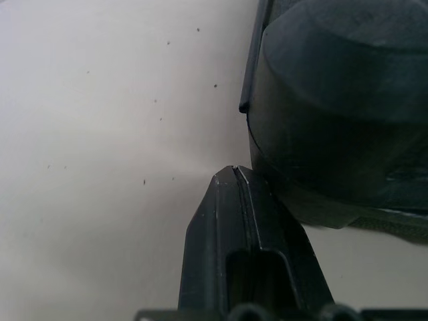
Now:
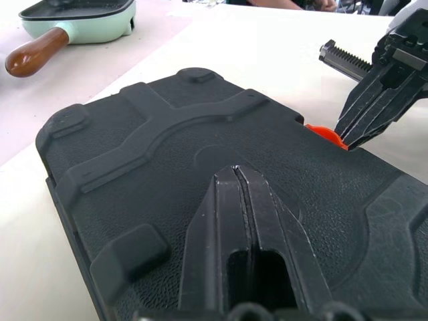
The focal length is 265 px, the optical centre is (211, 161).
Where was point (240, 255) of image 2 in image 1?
on the gripper
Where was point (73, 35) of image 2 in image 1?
out of view
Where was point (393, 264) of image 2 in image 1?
out of view
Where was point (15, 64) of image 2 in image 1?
out of view
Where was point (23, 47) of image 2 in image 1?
out of view
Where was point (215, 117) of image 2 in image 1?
out of view
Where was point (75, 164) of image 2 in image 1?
out of view
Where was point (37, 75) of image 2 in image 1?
out of view
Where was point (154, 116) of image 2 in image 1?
out of view
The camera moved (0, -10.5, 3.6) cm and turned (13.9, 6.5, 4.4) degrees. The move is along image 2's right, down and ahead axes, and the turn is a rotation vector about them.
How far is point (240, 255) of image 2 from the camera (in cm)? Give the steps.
Same point in image 1: it moves with the camera, so can't triangulate
Depth ≈ 5.8 cm
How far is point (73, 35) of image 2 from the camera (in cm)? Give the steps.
Same point in image 1: out of view, so can't triangulate
Depth ≈ 39.6 cm
